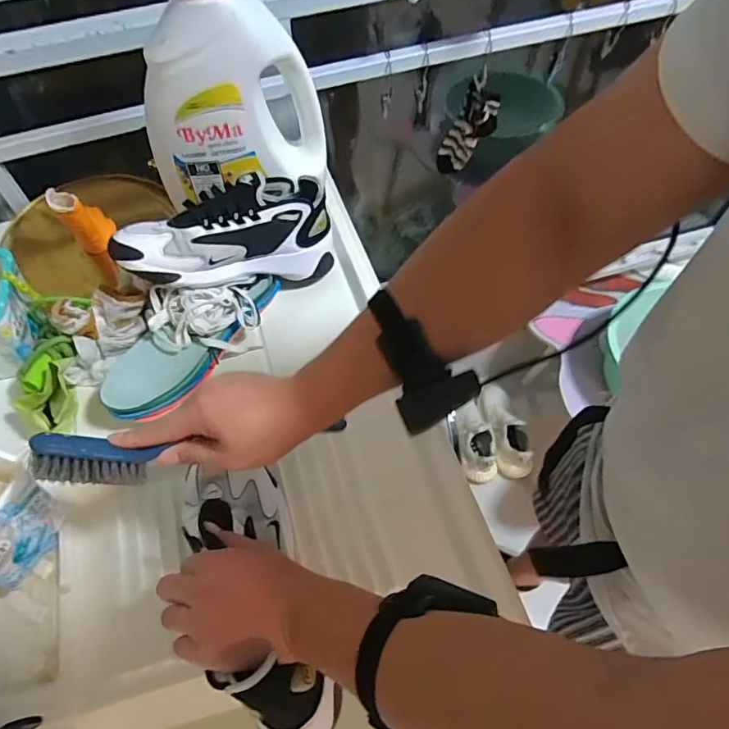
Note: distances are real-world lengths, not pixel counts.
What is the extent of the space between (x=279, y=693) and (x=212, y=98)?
62.4 cm

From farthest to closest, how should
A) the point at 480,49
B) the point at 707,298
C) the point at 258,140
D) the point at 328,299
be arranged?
the point at 480,49
the point at 328,299
the point at 258,140
the point at 707,298

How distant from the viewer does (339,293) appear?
752 mm

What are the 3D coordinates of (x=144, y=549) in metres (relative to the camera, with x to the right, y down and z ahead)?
(-0.250, 0.210, 0.544)

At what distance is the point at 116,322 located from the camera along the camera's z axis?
25.68 inches

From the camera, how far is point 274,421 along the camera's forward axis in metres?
0.417

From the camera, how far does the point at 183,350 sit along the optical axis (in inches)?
25.13

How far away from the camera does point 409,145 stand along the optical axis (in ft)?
6.597

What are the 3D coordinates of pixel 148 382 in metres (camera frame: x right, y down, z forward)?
(-0.269, 0.024, 0.608)

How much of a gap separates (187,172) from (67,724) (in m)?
0.639

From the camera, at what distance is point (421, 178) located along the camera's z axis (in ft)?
6.940

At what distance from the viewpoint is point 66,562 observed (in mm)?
526

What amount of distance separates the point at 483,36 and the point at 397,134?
1.076 metres

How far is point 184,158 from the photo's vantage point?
0.655 m

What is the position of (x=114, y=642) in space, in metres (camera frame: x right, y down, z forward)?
(-0.263, 0.292, 0.495)

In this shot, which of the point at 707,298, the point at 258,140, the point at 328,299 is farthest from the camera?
the point at 328,299

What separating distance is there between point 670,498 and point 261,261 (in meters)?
0.527

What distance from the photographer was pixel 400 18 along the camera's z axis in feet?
3.784

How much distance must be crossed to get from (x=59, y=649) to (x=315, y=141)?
2.295 feet

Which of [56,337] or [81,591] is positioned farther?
[56,337]

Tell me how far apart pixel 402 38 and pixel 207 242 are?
2.815ft

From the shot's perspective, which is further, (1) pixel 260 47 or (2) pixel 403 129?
(2) pixel 403 129
